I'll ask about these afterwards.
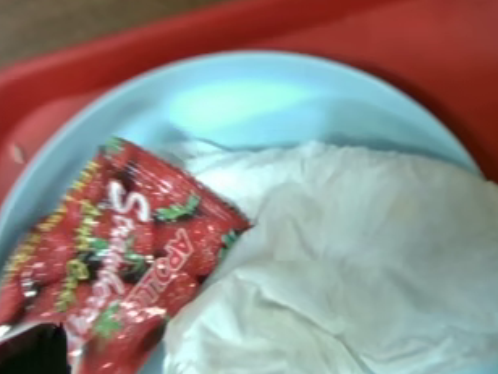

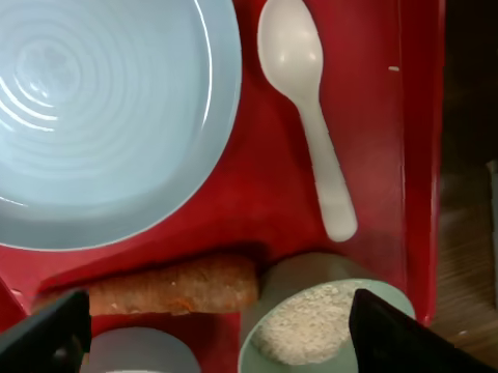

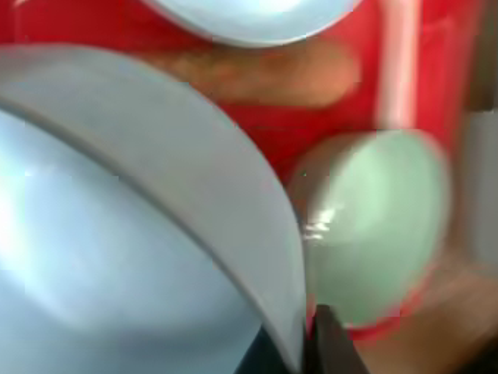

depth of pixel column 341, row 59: 232 millimeters
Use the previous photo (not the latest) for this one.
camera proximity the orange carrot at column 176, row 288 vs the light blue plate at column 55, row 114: the light blue plate
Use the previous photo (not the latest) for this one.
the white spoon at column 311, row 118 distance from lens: 194 millimeters
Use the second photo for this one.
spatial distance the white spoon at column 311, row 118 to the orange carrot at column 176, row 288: 127 millimeters
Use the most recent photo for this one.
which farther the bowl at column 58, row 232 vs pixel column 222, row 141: the bowl at column 58, row 232
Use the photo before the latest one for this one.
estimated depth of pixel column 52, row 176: 178 millimeters
